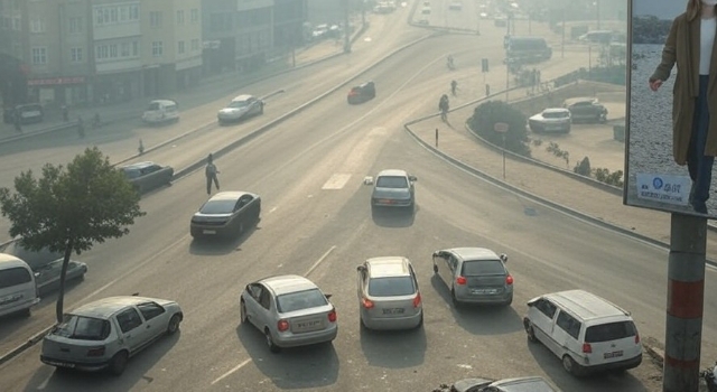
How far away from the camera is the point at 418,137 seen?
5547 centimetres

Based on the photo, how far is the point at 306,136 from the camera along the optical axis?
190 ft

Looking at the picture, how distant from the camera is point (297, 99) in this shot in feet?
242

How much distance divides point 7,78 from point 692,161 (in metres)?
66.9

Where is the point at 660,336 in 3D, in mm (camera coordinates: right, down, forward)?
(7450, 3469, 23188)

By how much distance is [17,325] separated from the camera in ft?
83.3

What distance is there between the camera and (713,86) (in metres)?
14.3

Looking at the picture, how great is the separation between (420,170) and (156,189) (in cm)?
1281

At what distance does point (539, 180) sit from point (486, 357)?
23.7 metres

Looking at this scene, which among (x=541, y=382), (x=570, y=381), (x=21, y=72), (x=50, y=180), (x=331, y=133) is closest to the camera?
(x=541, y=382)

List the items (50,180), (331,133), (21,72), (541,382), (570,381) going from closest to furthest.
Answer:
1. (541,382)
2. (570,381)
3. (50,180)
4. (331,133)
5. (21,72)

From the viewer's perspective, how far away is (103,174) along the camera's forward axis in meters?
25.3

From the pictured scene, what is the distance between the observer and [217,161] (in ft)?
164

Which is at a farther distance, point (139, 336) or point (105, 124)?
point (105, 124)

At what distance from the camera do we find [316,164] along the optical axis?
159 feet

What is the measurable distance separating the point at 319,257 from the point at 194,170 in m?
18.4

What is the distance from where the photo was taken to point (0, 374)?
21359 mm

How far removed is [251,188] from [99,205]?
17.9 meters

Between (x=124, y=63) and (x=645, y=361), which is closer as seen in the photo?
(x=645, y=361)

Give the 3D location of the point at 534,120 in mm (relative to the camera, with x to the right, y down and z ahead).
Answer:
(12310, -5276, 65562)

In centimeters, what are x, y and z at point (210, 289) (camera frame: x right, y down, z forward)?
(-430, 271, 2723)

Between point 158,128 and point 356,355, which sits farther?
point 158,128

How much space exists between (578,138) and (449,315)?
42.2 meters
